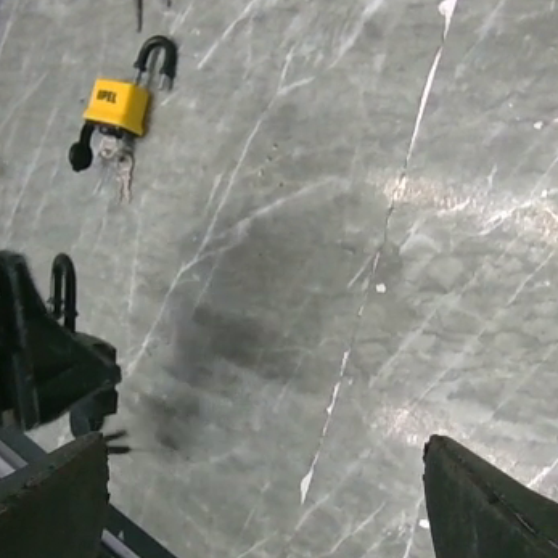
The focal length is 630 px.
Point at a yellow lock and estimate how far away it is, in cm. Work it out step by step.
Position in the image: (118, 105)
Edges: (90, 96), (146, 112)
Apparent size = sqrt((146 - 90)^2 + (112 - 96)^2) = 58 px
True size: about 4.8 cm
Depth = focal length * true size / apparent size = 630 * 4.8 / 58 = 52.1 cm
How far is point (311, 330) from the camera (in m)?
0.417
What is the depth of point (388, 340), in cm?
38.2
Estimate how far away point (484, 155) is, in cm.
34.2
